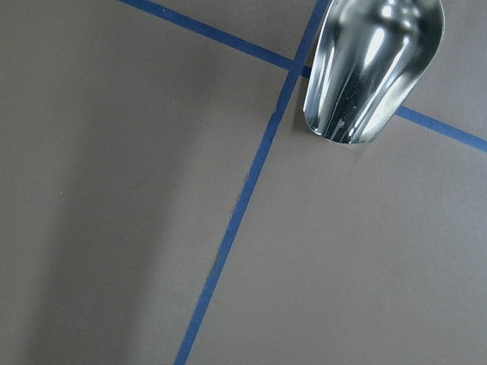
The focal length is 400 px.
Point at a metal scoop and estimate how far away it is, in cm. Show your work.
Pixel: (380, 36)
Endpoints: (325, 19), (424, 69)
Size in pixels = √((424 - 325)² + (69 - 19)²) = 111 px
Physical size ≈ 9.6 cm
Distance = focal length · physical size / size in pixels = 400 · 9.6 / 111 = 34.6 cm
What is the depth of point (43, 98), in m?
0.34
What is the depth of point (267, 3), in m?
0.35
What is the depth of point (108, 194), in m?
0.35
